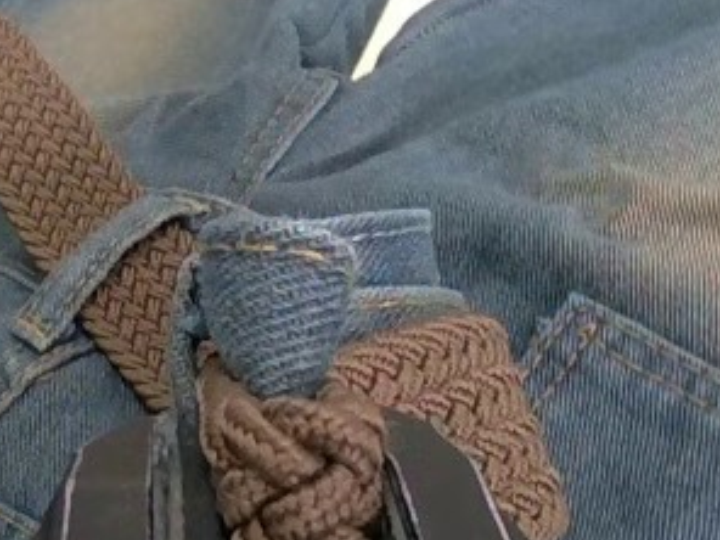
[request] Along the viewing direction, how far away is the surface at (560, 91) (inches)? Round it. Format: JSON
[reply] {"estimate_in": 11}
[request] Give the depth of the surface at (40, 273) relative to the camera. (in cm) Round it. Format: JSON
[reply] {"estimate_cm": 23}
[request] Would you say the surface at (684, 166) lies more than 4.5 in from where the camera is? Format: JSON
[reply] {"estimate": true}
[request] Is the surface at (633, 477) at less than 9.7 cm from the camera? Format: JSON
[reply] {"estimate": false}
